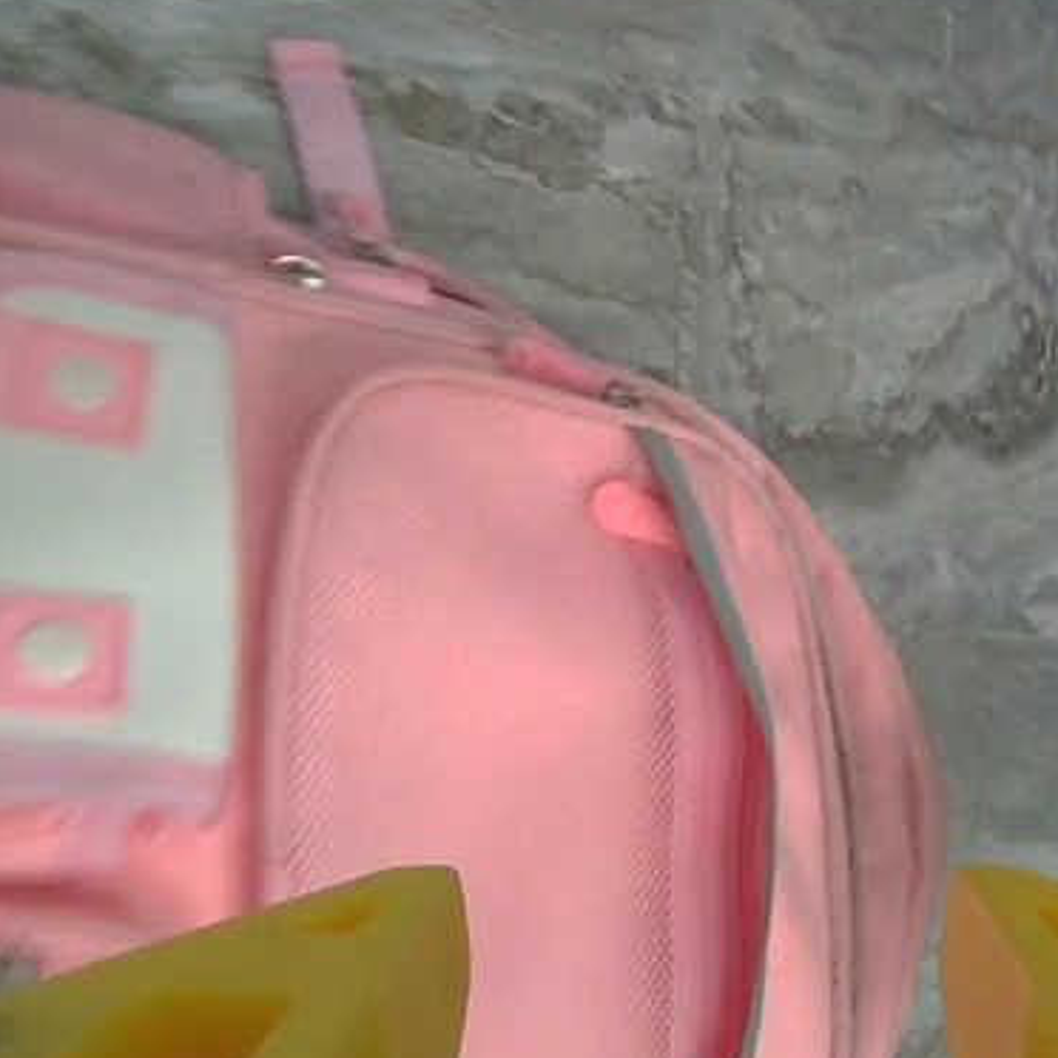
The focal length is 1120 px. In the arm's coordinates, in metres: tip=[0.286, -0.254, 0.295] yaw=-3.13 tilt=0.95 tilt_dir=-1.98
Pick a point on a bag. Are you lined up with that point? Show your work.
Bag: pixel (223, 570)
Where the gripper would land if it went straight down: (217, 953)
Error right in the image ≈ -0.027 m
Error up in the image ≈ 0.074 m
Image right, in the arm's axes = (cos(yaw), sin(yaw)) = (cos(-3.13), sin(-3.13)) = (-1.000, -0.012)
Image up, in the arm's axes = (-sin(yaw), cos(yaw)) = (0.012, -1.000)
Move = error right · image right + error up · image up = -0.027 · (-1.000, -0.012) + 0.074 · (0.012, -1.000) = (0.028, -0.074) m
Target = tip + move = (0.286, -0.254) + (0.028, -0.074) = (0.314, -0.328) m
Length of the move = √(0.028² + (-0.074)²) = 0.079 m
Lined up (within 0.02 m)? 0.079 ≥ 0.02, so no
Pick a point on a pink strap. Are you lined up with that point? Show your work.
Pink strap: pixel (311, 66)
Where the gripper would land if it went straight down: (217, 953)
Error right in the image ≈ -0.017 m (measured parallel to the ground, though from here the point appears right of the landing spot)
Error up in the image ≈ 0.313 m
Image right, in the arm's axes = (cos(yaw), sin(yaw)) = (cos(-3.13), sin(-3.13)) = (-1.000, -0.012)
Image up, in the arm's axes = (-sin(yaw), cos(yaw)) = (0.012, -1.000)
Move = error right · image right + error up · image up = -0.017 · (-1.000, -0.012) + 0.313 · (0.012, -1.000) = (0.021, -0.313) m
Target = tip + move = (0.286, -0.254) + (0.021, -0.313) = (0.307, -0.567) m
Length of the move = √(0.021² + (-0.313)²) = 0.314 m
Lined up (within 0.02 m)? 0.314 ≥ 0.02, so no
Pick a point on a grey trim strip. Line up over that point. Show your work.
Grey trim strip: pixel (658, 447)
Where the gripper would land if it went straight down: (217, 953)
Error right in the image ≈ 0.076 m
Error up in the image ≈ 0.127 m
Image right, in the arm's axes = (cos(yaw), sin(yaw)) = (cos(-3.13), sin(-3.13)) = (-1.000, -0.012)
Image up, in the arm's axes = (-sin(yaw), cos(yaw)) = (0.012, -1.000)
Move = error right · image right + error up · image up = 0.076 · (-1.000, -0.012) + 0.127 · (0.012, -1.000) = (-0.074, -0.128) m
Target = tip + move = (0.286, -0.254) + (-0.074, -0.128) = (0.212, -0.382) m
Length of the move = √((-0.074)² + (-0.128)²) = 0.148 m
Lined up to begin with (within 0.02 m)? 0.148 ≥ 0.02, so no
